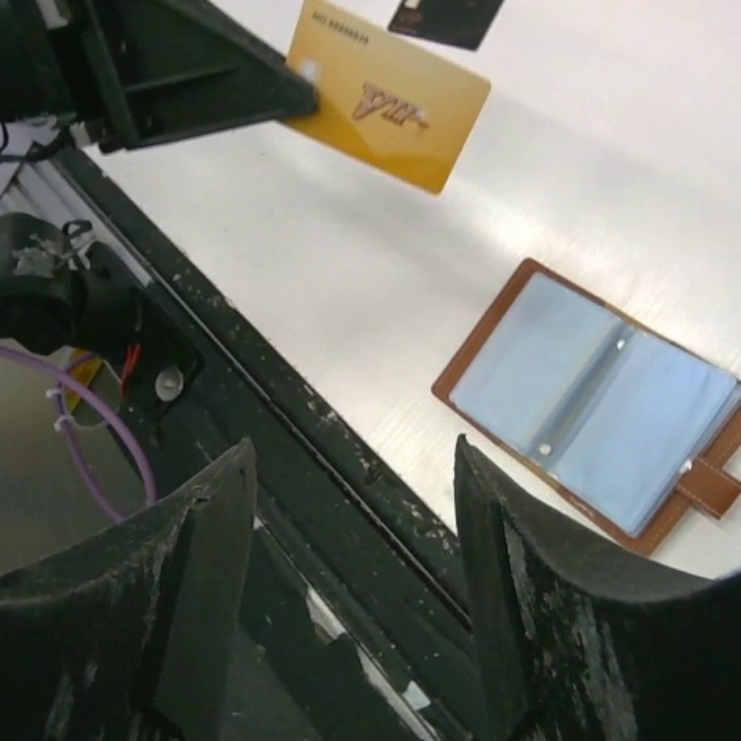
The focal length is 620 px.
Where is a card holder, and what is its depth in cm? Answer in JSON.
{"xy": [630, 423], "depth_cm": 32.4}
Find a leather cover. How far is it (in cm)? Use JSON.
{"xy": [707, 489], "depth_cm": 30.1}
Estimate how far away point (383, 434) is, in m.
0.410
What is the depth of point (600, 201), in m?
0.368
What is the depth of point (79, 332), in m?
0.483
